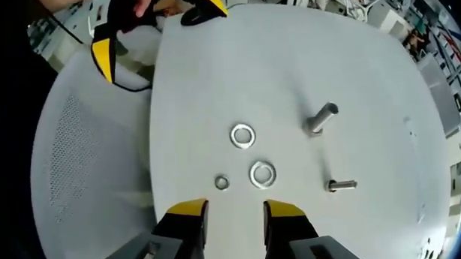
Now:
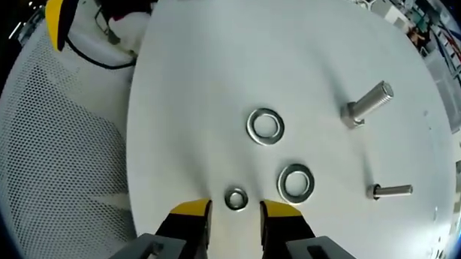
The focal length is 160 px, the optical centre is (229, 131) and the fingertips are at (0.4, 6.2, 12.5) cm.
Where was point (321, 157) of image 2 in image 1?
[285, 158]
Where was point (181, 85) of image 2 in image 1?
[186, 108]
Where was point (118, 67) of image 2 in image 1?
[138, 90]
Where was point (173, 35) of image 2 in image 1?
[180, 66]
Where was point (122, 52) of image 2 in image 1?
[139, 76]
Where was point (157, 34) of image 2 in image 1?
[167, 63]
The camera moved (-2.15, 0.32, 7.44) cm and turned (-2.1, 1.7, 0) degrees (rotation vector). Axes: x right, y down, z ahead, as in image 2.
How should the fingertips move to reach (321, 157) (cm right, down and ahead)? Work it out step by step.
In image 1: (285, 158)
Lens distortion: too large to triangulate
Estimated depth ≈ 13.1 cm
Right of the camera ≈ 8.7 cm
Down from the camera ≈ 2.4 cm
From the fingertips = (right, down, depth) − fingertips = (8.7, 2.4, 13.1) − (0.4, 6.2, 12.5) = (8.3, -3.8, 0.6) cm
Would closing now pinch that exact spot? no
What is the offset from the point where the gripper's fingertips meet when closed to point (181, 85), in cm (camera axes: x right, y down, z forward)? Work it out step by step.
In image 1: (186, 108)
Lens distortion: too large to triangulate
Estimated depth ≈ 15.7 cm
Right of the camera ≈ -5.1 cm
Down from the camera ≈ -4.9 cm
From the fingertips = (right, down, depth) − fingertips = (-5.1, -4.9, 15.7) − (0.4, 6.2, 12.5) = (-5.5, -11.1, 3.2) cm
Would closing now pinch that exact spot? no
